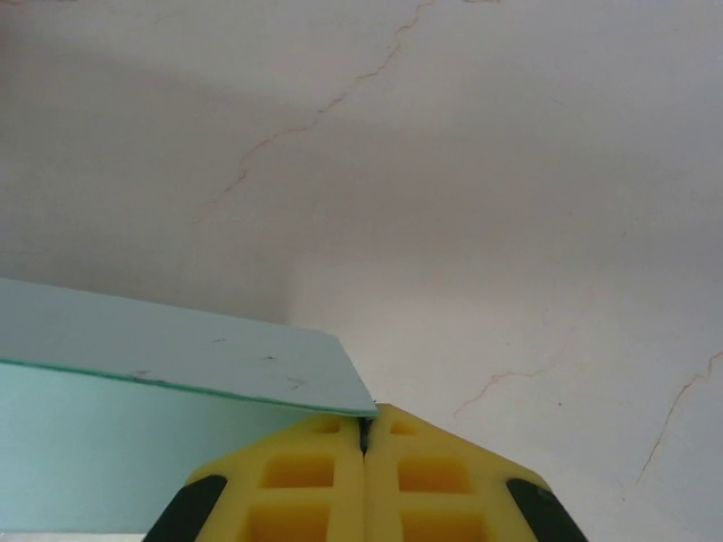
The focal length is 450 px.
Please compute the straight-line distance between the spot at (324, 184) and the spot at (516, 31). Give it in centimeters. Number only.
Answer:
14.8
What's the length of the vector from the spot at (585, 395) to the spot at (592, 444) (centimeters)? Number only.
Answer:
2.6
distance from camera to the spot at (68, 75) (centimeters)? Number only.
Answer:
20.2
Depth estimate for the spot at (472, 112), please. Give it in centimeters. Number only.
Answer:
24.4
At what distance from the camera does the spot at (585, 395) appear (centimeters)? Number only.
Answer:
24.2
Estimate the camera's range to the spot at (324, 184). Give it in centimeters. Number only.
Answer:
22.2
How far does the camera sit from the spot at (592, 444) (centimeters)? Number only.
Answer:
24.0
